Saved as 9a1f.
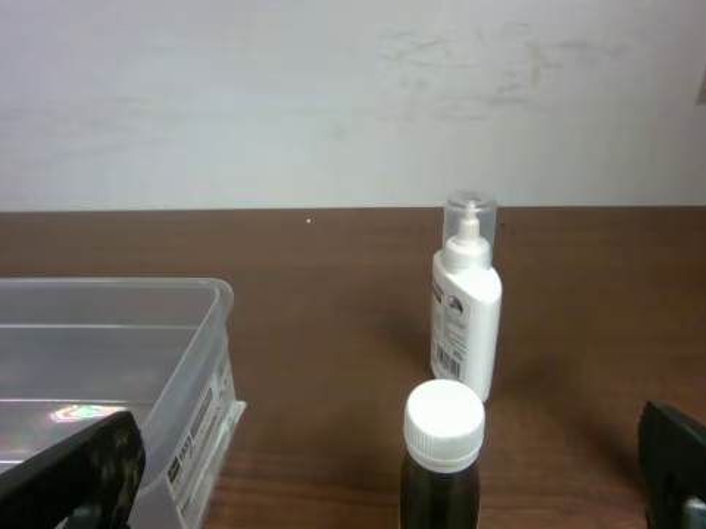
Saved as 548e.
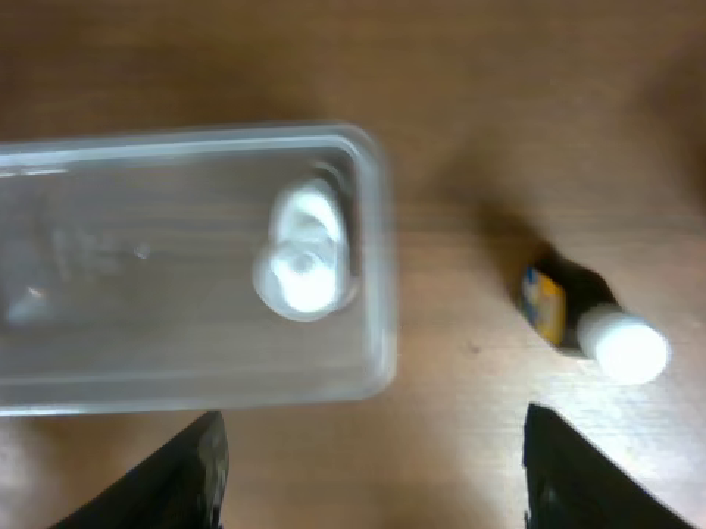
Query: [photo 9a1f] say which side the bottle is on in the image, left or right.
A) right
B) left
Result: A)
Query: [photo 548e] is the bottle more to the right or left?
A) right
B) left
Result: A)
